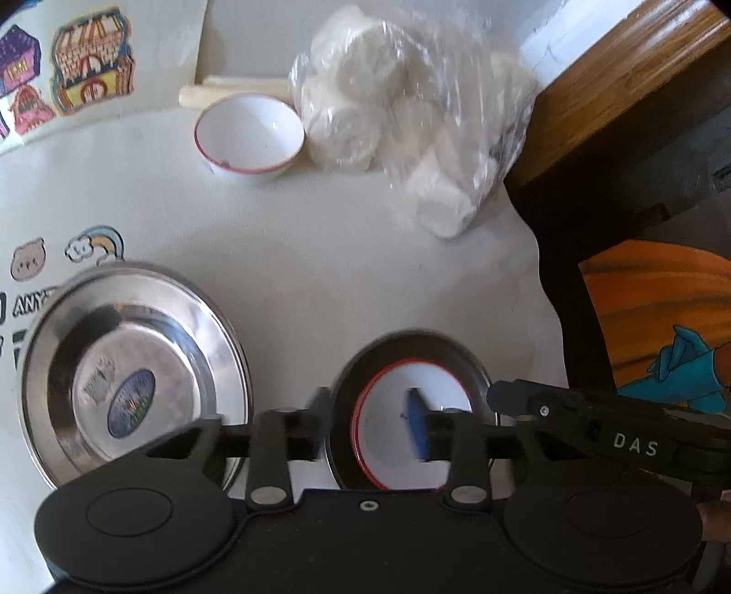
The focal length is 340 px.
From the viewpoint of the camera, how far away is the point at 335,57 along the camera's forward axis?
0.183 m

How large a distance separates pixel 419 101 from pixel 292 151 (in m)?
0.106

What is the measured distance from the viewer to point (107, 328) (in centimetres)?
17.6

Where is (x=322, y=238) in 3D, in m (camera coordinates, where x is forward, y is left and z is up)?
(0.269, 0.038, 0.059)

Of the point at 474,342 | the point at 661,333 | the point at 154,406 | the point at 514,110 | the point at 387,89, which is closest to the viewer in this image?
the point at 154,406

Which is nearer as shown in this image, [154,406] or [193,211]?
[154,406]

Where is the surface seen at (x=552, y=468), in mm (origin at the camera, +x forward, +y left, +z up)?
(62, -41, -35)

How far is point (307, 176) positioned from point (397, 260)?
10.9 centimetres

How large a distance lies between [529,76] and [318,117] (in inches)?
7.53

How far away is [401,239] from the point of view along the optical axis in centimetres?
29.8

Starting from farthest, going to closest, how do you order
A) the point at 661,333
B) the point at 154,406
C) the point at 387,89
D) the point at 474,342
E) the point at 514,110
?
1. the point at 661,333
2. the point at 474,342
3. the point at 514,110
4. the point at 387,89
5. the point at 154,406

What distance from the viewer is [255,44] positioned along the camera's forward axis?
22.3 cm

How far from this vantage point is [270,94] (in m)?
0.263

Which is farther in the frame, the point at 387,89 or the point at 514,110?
the point at 514,110

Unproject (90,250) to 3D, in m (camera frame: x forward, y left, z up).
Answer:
(0.191, 0.212, 0.047)

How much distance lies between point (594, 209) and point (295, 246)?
49.4 cm

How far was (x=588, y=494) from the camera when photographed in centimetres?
5.0

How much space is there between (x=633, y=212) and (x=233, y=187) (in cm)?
57.2

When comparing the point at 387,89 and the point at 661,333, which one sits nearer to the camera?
the point at 387,89

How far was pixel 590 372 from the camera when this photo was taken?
0.548m

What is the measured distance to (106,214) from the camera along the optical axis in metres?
0.202

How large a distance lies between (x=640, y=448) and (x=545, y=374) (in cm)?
23.7

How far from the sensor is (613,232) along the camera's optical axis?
0.462m
